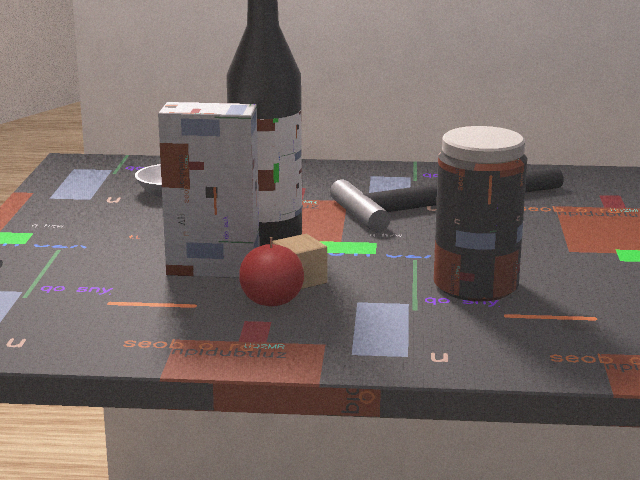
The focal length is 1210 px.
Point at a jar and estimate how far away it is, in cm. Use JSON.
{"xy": [479, 212], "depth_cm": 112.4}
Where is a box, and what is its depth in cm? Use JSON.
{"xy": [209, 187], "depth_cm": 118.2}
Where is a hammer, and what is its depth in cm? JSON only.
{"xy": [413, 198], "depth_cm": 138.5}
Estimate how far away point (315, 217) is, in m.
1.38
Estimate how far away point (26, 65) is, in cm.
411.1
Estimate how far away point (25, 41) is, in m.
4.08
